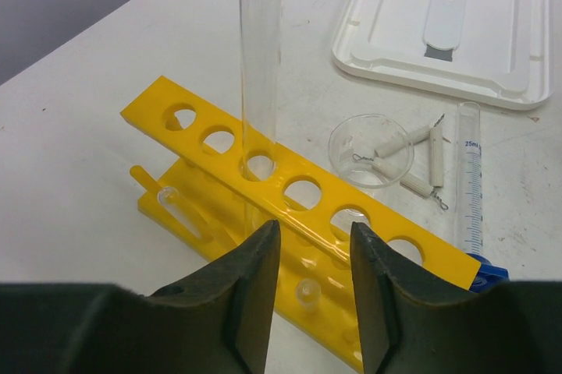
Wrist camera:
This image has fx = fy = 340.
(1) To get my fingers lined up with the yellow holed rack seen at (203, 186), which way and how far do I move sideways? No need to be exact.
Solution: Left by 0.09m.
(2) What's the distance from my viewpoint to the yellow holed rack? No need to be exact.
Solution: Approx. 0.27m.
